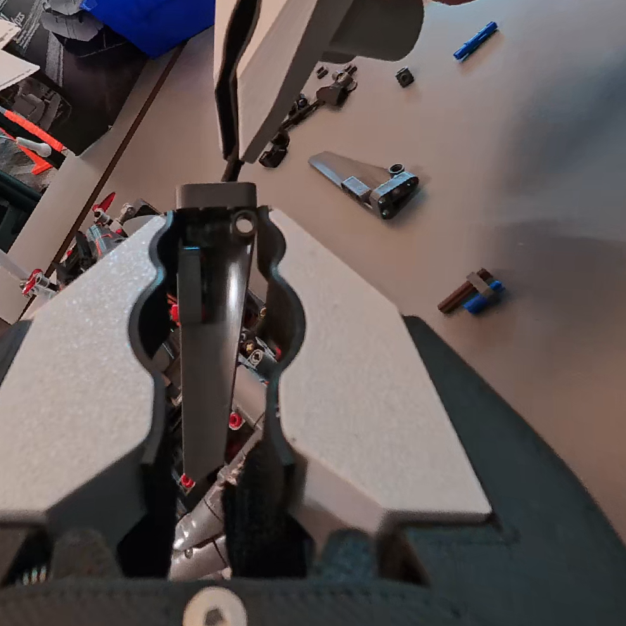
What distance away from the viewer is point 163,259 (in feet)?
0.371

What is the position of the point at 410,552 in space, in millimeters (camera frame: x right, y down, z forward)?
(10, 27, 65)

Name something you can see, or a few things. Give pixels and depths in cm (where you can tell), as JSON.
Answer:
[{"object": "small black pin", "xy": [229, 172]}, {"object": "grey wedge assembly", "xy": [369, 184], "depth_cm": 27.8}]

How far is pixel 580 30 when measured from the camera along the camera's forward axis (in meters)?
0.252

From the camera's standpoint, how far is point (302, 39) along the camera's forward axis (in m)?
0.137

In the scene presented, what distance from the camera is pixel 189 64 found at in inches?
20.29

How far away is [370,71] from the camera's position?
1.074 feet

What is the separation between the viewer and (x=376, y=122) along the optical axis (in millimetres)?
304

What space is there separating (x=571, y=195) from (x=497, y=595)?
19.2 centimetres

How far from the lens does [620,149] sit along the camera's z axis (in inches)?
8.55

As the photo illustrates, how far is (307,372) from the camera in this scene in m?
0.085

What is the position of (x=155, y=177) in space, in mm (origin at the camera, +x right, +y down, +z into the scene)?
(-149, -126, 442)
